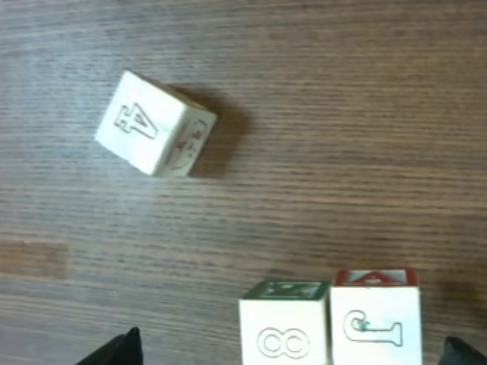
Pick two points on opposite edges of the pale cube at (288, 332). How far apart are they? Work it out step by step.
Physical size ≈ 3.0 cm
Endpoints: (242, 334), (326, 332)
Apparent size = √((326 − 242)² + (334 − 332)²) = 84 px
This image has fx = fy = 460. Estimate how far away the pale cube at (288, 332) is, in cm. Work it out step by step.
Depth = focal length × physical size / apparent size = 460 × 3.0 / 84 = 16.4 cm
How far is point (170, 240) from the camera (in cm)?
19.9
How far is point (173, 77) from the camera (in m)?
0.197
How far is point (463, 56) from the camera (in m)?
0.170
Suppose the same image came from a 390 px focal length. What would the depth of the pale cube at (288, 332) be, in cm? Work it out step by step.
Depth = focal length × physical size / apparent size = 390 × 3.0 / 84 = 13.9 cm
